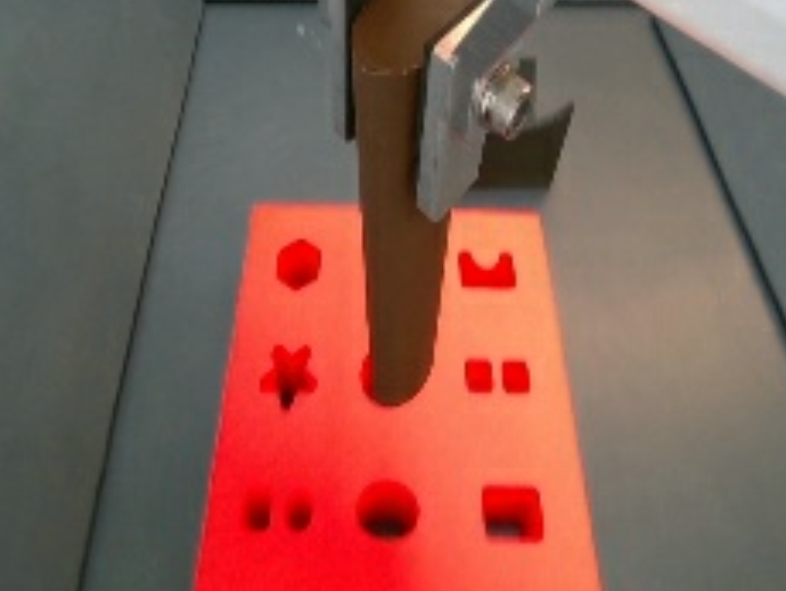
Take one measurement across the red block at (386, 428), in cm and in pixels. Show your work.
Physical size ≈ 22.5 cm
Opposite edges: (223, 422), (575, 435)
Apparent size = √((575 - 223)² + (435 - 422)²) = 352 px
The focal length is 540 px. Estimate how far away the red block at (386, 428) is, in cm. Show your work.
Depth = focal length × physical size / apparent size = 540 × 22.5 / 352 = 34.5 cm
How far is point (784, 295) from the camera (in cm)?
44.1
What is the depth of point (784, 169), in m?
0.463
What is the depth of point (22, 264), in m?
0.370
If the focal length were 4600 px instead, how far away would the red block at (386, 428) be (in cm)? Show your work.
Depth = focal length × physical size / apparent size = 4600 × 22.5 / 352 = 294.0 cm
